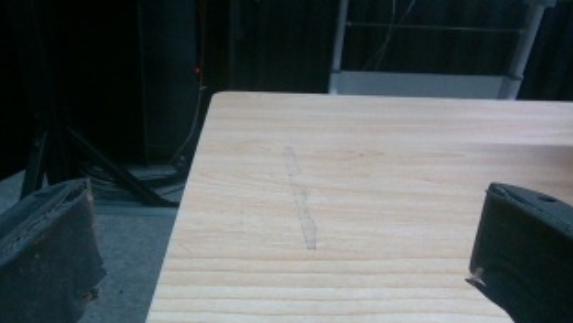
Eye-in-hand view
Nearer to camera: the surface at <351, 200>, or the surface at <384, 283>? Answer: The surface at <384, 283>.
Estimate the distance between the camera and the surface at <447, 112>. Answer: 42.8 cm.
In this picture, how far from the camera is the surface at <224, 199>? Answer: 24.5 cm.
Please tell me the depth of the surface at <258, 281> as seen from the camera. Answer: 18.3 cm.
